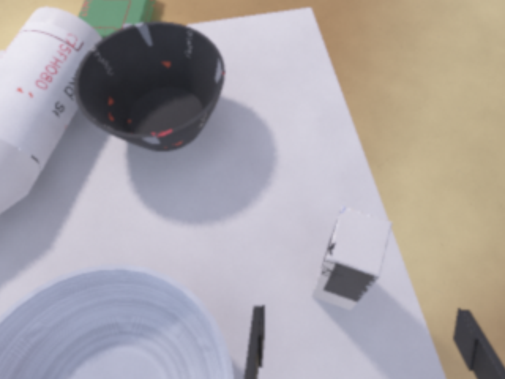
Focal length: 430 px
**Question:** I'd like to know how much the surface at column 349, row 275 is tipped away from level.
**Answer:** roughly 90°

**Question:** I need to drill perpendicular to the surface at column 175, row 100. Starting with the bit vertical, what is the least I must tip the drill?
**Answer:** roughly 0°

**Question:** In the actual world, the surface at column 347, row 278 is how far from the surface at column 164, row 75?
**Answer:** roughly 22 centimeters

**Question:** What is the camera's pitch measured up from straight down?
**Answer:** roughly 25°

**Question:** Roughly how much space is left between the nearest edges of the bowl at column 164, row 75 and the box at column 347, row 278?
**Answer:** roughly 11 centimeters

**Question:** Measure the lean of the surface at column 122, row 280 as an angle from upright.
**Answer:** roughly 22°

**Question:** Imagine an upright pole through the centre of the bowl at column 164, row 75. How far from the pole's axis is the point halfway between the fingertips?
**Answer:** roughly 20 centimeters

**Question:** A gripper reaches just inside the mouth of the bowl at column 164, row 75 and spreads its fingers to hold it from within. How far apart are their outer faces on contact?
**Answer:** roughly 10 centimeters

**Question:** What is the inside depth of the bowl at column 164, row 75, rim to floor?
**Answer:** roughly 5 centimeters

